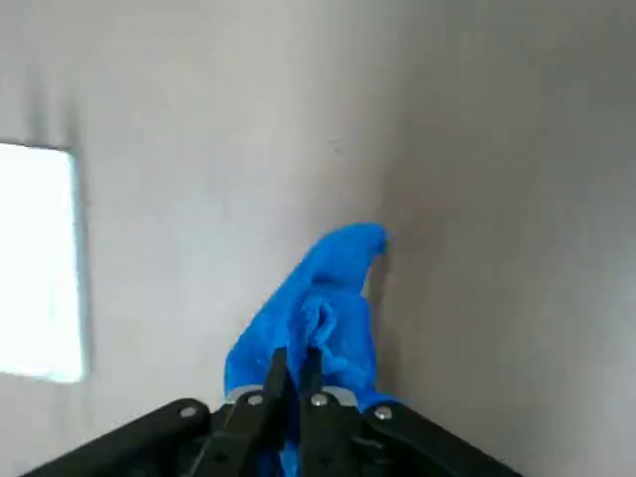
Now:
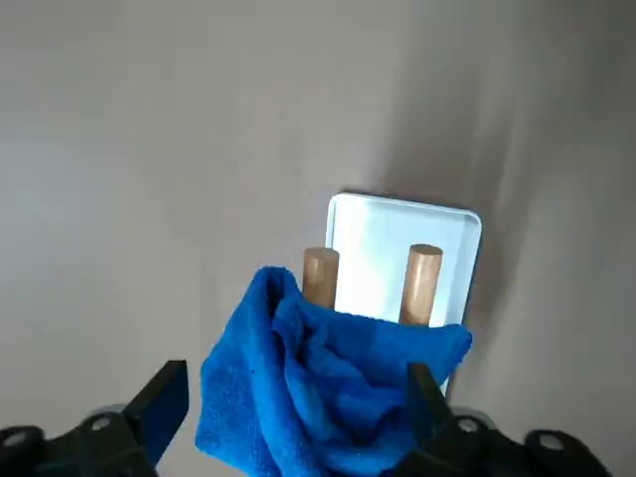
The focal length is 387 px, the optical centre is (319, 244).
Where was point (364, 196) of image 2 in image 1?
out of view
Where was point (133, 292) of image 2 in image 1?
out of view
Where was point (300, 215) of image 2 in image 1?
out of view
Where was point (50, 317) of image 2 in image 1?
out of view
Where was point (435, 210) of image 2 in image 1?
[43, 152]
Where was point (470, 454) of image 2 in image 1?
on the gripper
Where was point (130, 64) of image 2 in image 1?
out of view
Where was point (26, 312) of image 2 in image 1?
out of view
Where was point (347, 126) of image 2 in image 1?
out of view
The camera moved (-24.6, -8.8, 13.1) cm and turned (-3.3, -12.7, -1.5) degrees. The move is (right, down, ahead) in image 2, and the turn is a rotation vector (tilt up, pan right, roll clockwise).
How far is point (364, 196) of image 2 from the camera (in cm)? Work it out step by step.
Same point in image 1: out of view, so can't triangulate
Depth by eye ≈ 27.4 cm
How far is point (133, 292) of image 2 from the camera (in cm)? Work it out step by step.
Same point in image 1: out of view, so can't triangulate
Depth by eye ≈ 39.2 cm
